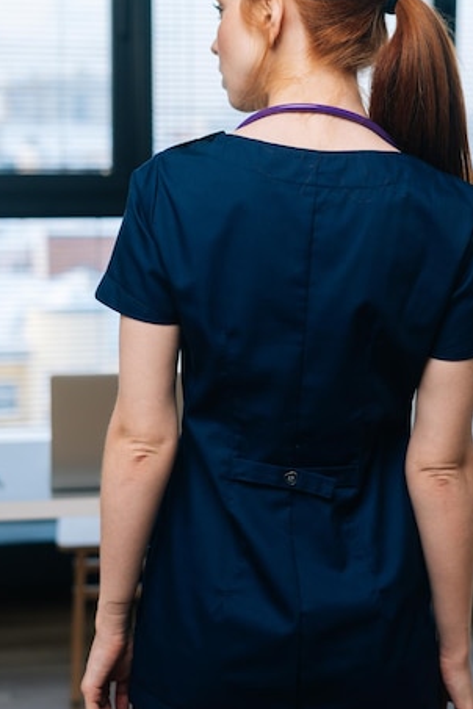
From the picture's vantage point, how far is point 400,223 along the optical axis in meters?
1.26

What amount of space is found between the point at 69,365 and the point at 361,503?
2636 mm

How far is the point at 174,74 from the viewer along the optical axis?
3.82 meters

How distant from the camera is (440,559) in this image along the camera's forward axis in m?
1.37

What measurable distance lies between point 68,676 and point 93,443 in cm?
73

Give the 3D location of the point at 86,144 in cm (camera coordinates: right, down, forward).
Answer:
(-44, -62, 382)

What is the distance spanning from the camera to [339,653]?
1323mm

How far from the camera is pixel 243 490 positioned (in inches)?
51.5

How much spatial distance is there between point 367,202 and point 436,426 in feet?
0.80

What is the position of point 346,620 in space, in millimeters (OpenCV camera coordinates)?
(112, 269, 1314)

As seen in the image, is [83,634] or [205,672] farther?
[83,634]

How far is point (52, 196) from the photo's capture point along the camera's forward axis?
379 cm

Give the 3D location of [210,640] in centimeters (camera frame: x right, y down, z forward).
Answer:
(-3, 29, 133)

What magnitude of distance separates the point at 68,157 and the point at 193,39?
51 centimetres

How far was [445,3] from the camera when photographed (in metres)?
3.91

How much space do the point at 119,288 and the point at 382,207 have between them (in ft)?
0.90

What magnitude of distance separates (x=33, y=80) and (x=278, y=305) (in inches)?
105

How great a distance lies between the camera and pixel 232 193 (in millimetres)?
1256

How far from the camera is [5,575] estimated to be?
382 centimetres

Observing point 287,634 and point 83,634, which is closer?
point 287,634

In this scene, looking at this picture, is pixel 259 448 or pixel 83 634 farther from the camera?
pixel 83 634
